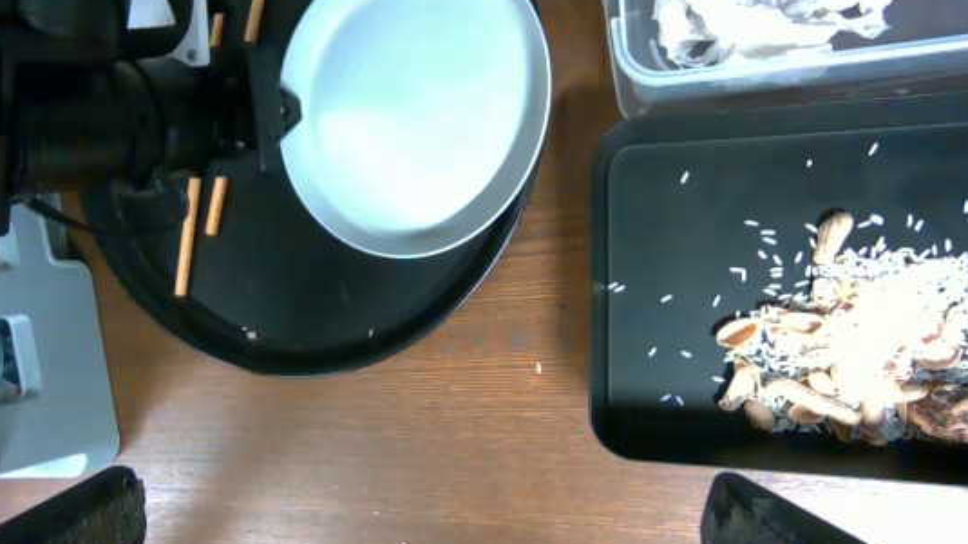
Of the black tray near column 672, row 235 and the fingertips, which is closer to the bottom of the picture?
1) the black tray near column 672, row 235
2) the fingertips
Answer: 2) the fingertips
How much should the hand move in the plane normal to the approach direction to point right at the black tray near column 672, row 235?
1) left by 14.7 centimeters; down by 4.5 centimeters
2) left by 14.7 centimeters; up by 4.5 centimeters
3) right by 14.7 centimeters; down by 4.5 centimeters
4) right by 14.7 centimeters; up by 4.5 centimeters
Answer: 3) right by 14.7 centimeters; down by 4.5 centimeters
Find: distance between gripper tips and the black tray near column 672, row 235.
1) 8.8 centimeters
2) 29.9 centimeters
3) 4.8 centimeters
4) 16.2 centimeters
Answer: 2) 29.9 centimeters
